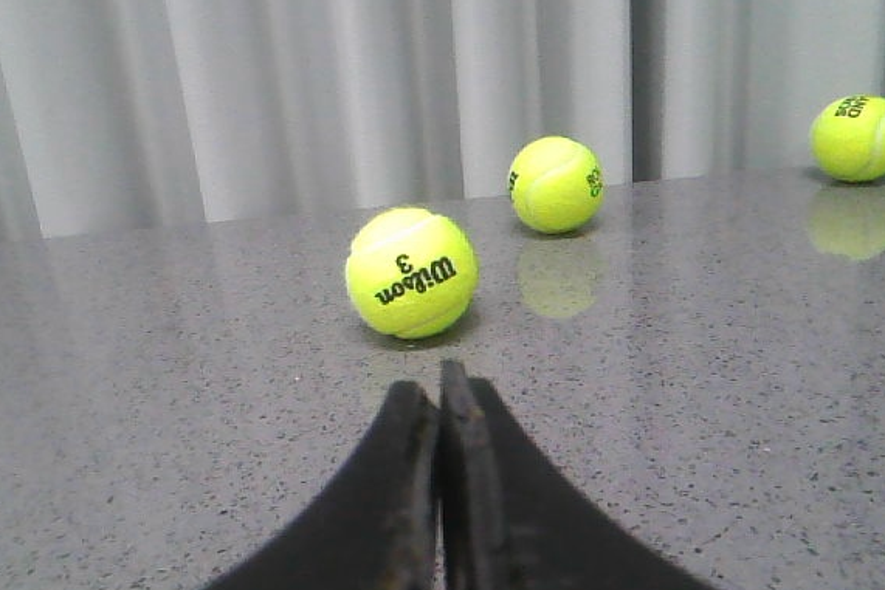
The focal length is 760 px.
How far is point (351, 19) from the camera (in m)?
0.611
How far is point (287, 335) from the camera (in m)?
0.419
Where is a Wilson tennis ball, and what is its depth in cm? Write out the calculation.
Location: (860, 135)
Opposite edges: (860, 95), (860, 181)
Apparent span = 181 - 95 = 86 px
Physical span ≈ 6.5 cm
Depth = focal length · physical span / apparent span = 760 · 6.5 / 86 = 57.4 cm
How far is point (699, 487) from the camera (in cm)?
26.2
